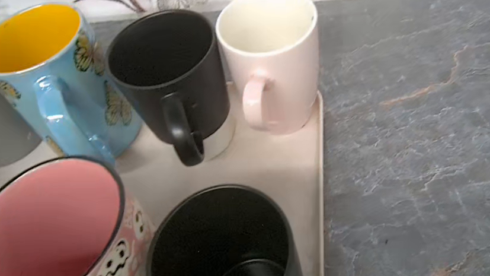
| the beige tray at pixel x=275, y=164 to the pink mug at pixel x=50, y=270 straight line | 186 millimetres |
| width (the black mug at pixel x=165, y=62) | 74 millimetres |
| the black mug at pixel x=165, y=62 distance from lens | 356 millimetres |
